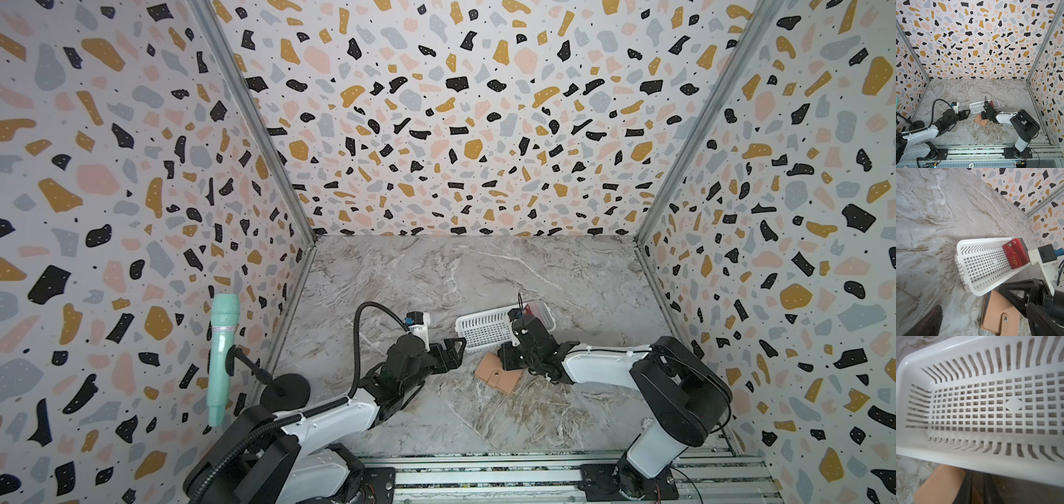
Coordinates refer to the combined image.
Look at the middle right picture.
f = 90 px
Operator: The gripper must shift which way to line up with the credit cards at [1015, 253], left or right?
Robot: I'd say right.
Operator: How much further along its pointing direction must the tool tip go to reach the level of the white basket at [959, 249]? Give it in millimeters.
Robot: It's 93 millimeters.
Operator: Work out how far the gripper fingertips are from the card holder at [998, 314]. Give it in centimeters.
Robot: About 13.7 centimeters.
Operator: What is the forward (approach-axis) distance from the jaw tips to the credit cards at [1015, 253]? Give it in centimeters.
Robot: 21.6 centimeters or so.
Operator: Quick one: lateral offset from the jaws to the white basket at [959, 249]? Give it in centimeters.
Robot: 4.5 centimeters left, approximately.
